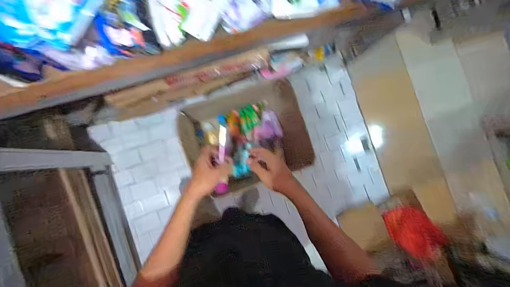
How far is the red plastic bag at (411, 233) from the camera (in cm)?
136.7
